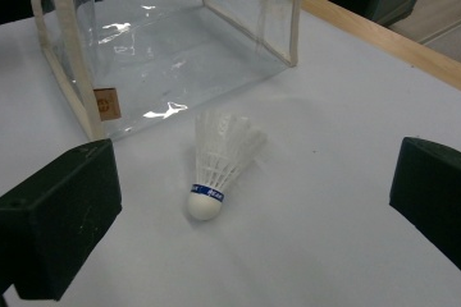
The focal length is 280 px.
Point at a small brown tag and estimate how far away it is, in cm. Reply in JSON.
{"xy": [106, 94], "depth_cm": 22.9}
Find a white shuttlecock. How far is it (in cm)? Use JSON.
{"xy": [223, 161], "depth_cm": 21.7}
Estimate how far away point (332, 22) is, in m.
0.450
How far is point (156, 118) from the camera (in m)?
0.284
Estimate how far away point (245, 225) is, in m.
0.215
